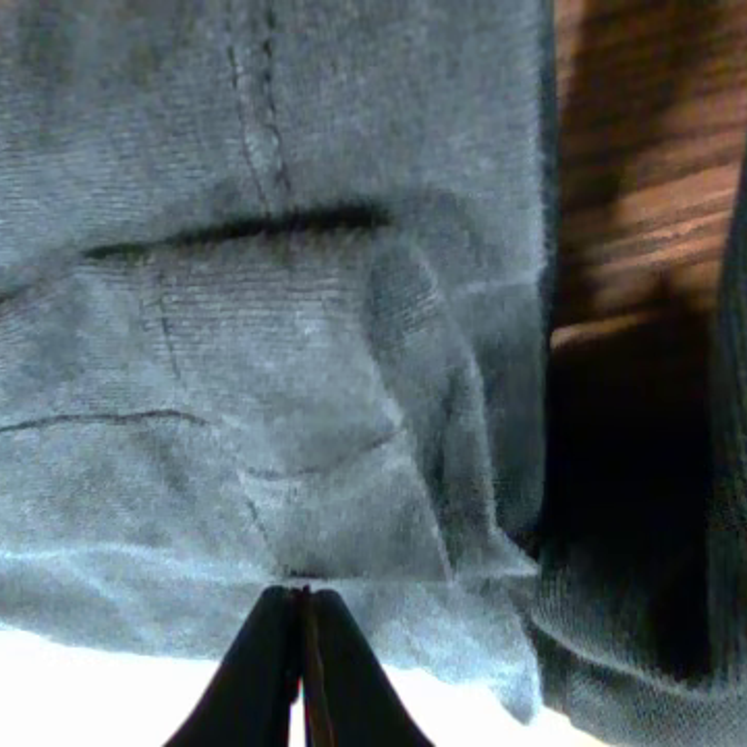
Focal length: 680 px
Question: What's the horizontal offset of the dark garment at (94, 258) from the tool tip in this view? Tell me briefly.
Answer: Should be 22mm left.

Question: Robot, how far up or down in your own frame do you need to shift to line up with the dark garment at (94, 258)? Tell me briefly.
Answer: Looks like 52mm up.

